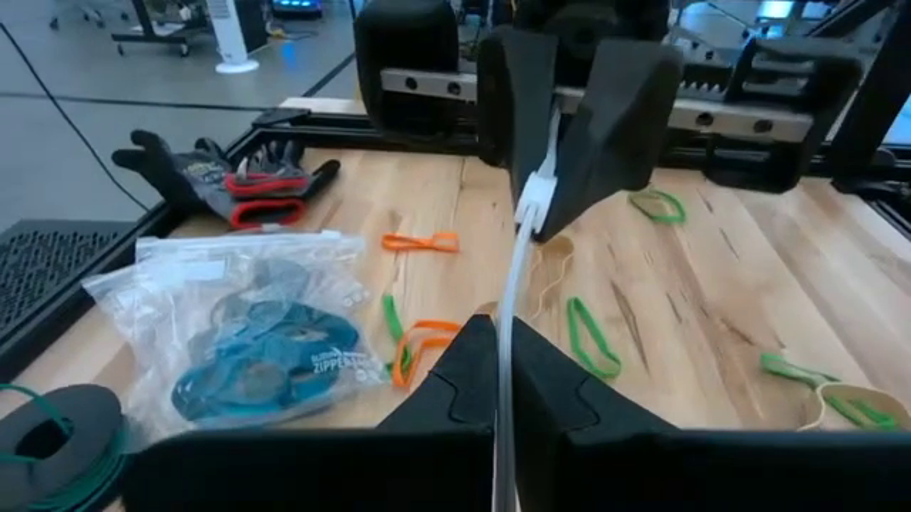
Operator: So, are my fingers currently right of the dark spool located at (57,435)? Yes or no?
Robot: yes
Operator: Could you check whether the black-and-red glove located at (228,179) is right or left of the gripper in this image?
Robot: left
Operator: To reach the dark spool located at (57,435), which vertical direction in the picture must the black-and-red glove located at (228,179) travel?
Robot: down
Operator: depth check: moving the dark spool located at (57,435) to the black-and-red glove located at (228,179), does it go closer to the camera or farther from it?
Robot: farther
